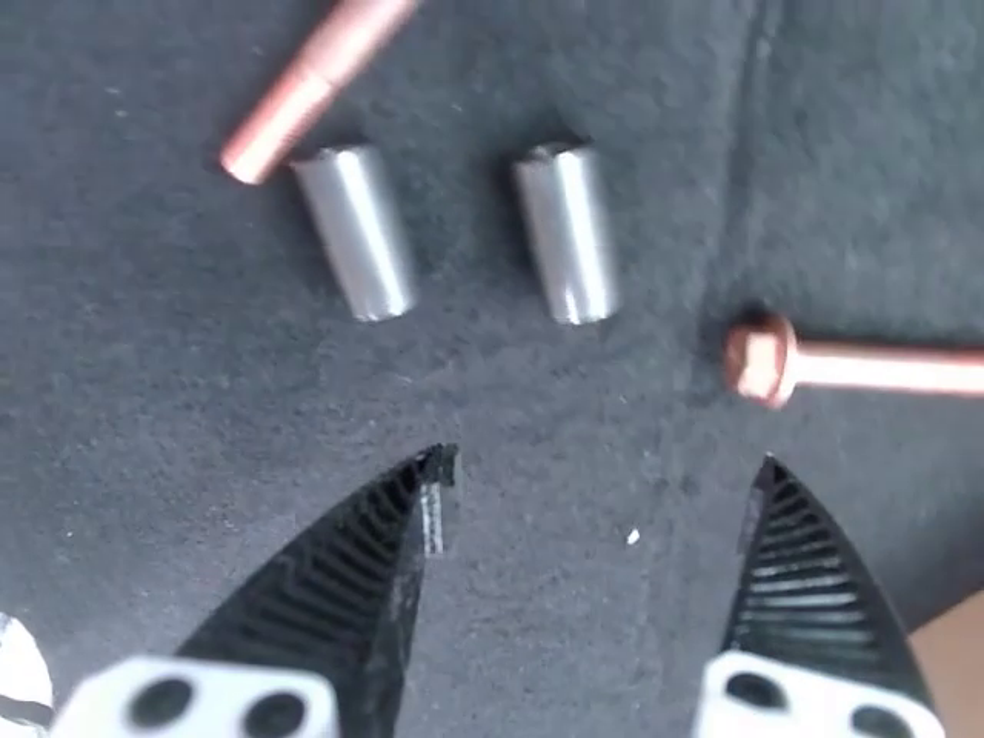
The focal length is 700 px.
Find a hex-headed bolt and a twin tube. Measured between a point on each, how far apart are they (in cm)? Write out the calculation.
Hex-headed bolt: at (854, 366), depth ≈ 18.1 cm
Twin tube: at (565, 232), depth ≈ 15.6 cm
Difference across the image ≈ 8.3 cm
Depth difference = 18.1 − 15.6 = 2.5 cm
Total distance = √(difference across the image² + depth difference²) = √(8.3² + 2.5²) = 8.7 cm
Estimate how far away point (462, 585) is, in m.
0.219
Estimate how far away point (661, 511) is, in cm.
20.7
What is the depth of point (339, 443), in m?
0.195
